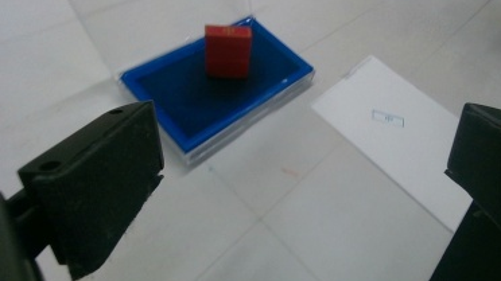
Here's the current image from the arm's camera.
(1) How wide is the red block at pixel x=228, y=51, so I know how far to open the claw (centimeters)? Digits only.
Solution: 3.2
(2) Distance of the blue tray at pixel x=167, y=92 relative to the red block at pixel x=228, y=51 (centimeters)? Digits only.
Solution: 5.5
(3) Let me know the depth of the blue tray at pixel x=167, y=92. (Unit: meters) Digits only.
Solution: 0.217
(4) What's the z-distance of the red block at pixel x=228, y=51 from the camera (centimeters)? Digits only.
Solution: 21.2
